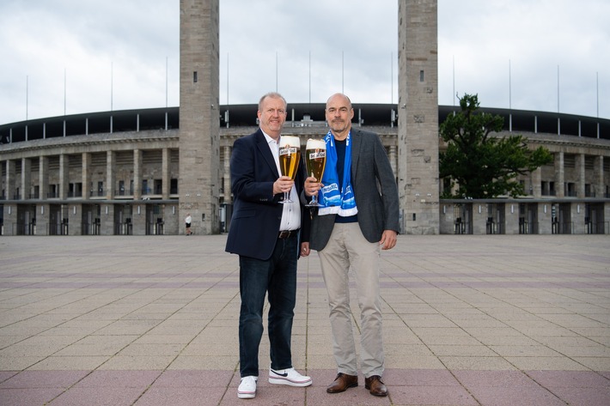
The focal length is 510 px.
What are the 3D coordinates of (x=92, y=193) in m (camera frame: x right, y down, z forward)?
(-25.14, -1.12, 60.88)

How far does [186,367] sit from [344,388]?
1.40 metres

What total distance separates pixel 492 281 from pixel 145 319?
658 centimetres

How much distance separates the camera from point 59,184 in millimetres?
60656

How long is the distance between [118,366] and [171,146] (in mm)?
54139

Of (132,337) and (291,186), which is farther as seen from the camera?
(132,337)

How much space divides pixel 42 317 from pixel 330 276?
4440mm

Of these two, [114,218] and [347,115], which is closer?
[347,115]

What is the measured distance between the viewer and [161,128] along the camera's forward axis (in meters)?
60.9

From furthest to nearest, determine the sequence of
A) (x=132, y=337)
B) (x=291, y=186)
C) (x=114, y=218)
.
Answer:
(x=114, y=218)
(x=132, y=337)
(x=291, y=186)

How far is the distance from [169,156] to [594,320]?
54.7m

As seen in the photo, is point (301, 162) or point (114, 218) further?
point (114, 218)

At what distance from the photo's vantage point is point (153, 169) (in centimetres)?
5938

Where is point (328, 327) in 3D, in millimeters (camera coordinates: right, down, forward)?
(272, 1432, 5918)

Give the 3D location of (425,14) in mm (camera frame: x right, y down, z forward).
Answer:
(8499, -13308, 36250)

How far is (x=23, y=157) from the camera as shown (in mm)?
61938

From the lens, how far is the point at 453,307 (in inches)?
280

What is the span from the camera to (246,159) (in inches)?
151

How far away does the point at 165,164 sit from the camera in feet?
186

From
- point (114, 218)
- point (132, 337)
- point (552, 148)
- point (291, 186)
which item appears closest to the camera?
point (291, 186)

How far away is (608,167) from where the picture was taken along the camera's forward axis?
214ft

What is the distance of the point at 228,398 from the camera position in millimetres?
3566

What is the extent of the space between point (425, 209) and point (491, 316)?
99.2 feet
